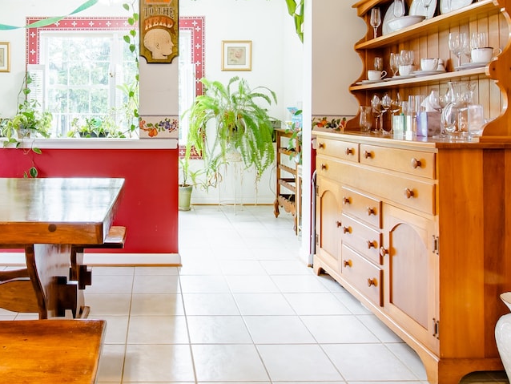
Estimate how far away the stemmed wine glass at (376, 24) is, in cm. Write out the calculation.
Edge pixels: (375, 7), (375, 37)
Real size ≈ 20.9 cm
Size in pixels = 37 − 7 = 30 px
Focal length ≈ 470 px
Depth = focal length × real size ÷ size in pixels = 470 × 20.9 ÷ 30 = 327.4 cm
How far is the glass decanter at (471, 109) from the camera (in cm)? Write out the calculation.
Edge pixels: (471, 82), (471, 138)
Real size ≈ 27.5 cm
Size in pixels = 138 − 82 = 56 px
Depth = focal length × real size ÷ size in pixels = 470 × 27.5 ÷ 56 = 230.8 cm
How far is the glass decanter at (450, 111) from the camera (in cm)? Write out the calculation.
Edge pixels: (452, 81), (448, 135)
Real size ≈ 27.0 cm
Size in pixels = √((452 − 448)² + (135 − 81)²) = 54 px
Depth = focal length × real size ÷ size in pixels = 470 × 27.0 ÷ 54 = 235.0 cm
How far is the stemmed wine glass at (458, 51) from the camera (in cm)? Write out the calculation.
Edge pixels: (456, 30), (456, 68)
Real size ≈ 19.4 cm
Size in pixels = 68 − 30 = 38 px
Depth = focal length × real size ÷ size in pixels = 470 × 19.4 ÷ 38 = 239.9 cm
